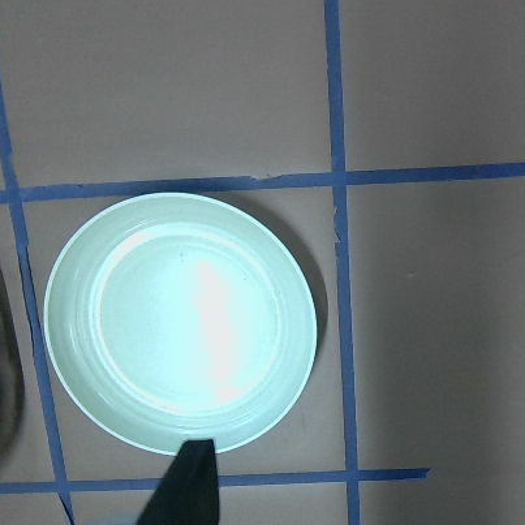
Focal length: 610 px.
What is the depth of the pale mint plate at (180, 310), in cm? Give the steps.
True size ≈ 19.8 cm
Opposite edges: (44, 323), (315, 323)
Apparent size = 315 - 44 = 271 px
Distance = focal length × true size / apparent size = 610 × 19.8 / 271 = 44.6 cm
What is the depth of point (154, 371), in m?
0.466
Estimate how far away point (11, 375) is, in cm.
47.7
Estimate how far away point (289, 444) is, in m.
0.488
